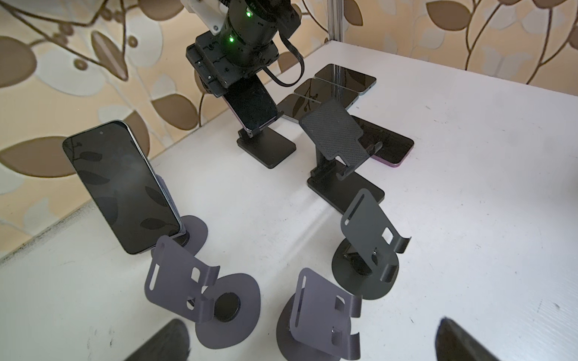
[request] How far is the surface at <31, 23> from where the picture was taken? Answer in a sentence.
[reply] Judging by eye, the surface at <31, 23> is 15.7 inches from the camera.
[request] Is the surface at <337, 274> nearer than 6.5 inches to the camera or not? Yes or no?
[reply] No
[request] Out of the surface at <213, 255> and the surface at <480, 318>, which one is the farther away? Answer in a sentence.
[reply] Of the surface at <213, 255> and the surface at <480, 318>, the camera is farther from the surface at <213, 255>.
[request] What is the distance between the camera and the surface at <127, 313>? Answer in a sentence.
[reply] The z-distance from the camera to the surface at <127, 313> is 13.5 inches.
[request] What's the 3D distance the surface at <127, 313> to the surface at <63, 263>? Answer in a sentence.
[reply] Measured in 3D, the distance from the surface at <127, 313> to the surface at <63, 263> is 6.5 inches.
